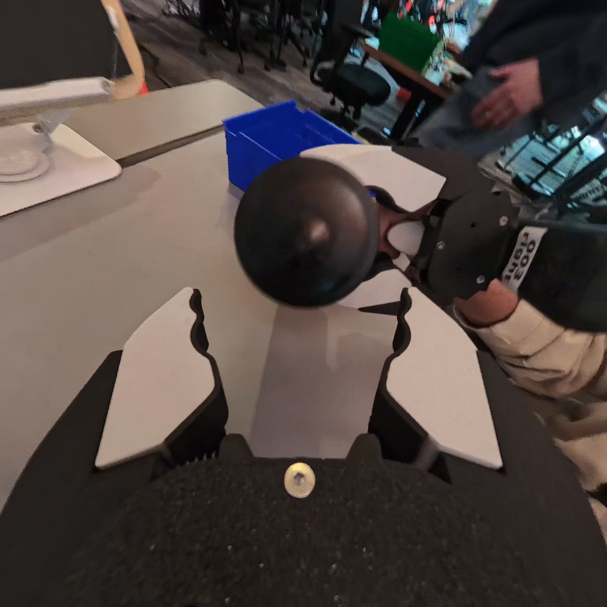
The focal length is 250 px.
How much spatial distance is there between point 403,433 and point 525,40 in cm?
113.9

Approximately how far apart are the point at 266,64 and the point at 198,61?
0.70 meters

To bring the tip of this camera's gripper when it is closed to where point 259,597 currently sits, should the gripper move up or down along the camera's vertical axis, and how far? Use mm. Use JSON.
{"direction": "down", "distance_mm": 52}

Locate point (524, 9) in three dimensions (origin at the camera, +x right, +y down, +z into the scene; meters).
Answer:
(0.592, -0.790, 0.683)

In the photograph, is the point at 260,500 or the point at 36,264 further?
the point at 36,264

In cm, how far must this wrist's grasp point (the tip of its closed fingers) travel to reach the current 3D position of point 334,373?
22.8

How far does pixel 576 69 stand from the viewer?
24.00 inches

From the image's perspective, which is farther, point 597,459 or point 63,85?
point 597,459

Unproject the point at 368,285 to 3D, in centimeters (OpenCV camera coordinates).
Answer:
(4.7, -1.3, 18.5)

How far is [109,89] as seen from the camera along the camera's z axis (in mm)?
311

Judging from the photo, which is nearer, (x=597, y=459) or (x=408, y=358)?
(x=408, y=358)

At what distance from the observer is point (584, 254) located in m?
0.10

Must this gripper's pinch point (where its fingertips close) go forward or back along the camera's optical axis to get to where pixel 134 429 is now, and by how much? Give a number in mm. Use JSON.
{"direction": "back", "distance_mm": 82}

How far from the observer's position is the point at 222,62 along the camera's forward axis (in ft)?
7.90

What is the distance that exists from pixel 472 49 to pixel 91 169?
1.12 meters

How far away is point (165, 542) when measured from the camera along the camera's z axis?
0.136 ft

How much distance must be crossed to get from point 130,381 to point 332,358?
29.8cm

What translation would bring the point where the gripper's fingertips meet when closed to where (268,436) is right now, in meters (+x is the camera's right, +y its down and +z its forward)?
(-0.037, 0.155, 0.136)

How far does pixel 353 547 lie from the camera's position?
4.1 cm

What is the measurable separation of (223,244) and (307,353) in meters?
0.21

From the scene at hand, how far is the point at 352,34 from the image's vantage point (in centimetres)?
147.7

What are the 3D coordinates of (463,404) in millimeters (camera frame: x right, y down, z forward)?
(42, 27, 67)

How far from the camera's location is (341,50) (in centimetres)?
157.8

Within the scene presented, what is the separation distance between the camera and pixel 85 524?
0.152 ft

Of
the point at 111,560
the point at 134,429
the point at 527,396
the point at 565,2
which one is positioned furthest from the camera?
the point at 565,2

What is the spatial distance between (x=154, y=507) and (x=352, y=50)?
524.1 centimetres

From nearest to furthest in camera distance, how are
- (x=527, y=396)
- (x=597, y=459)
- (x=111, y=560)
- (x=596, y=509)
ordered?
(x=111, y=560), (x=596, y=509), (x=597, y=459), (x=527, y=396)
